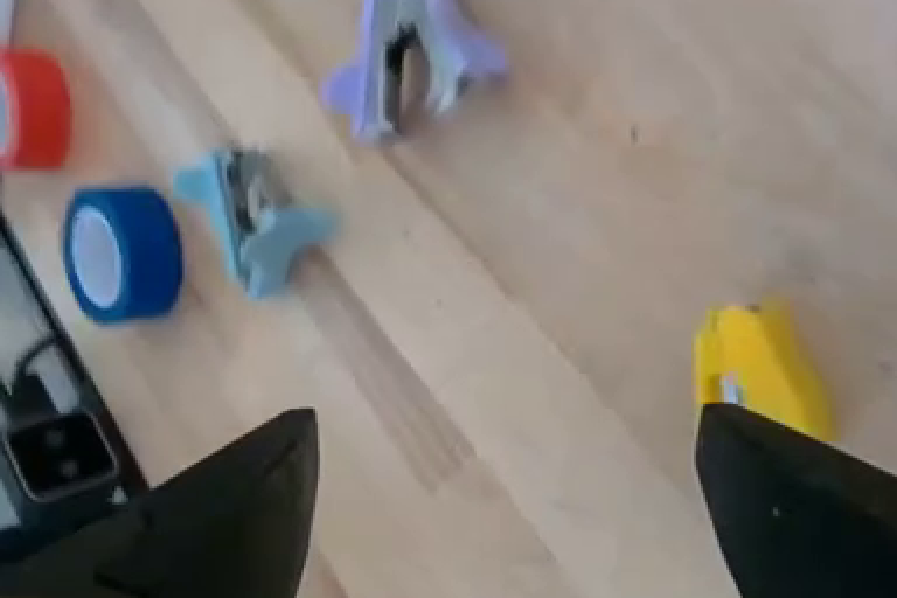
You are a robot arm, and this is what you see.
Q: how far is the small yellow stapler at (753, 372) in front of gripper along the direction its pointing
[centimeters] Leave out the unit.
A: 4.7
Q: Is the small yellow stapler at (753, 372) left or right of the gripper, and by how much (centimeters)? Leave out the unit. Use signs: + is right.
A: 5.6
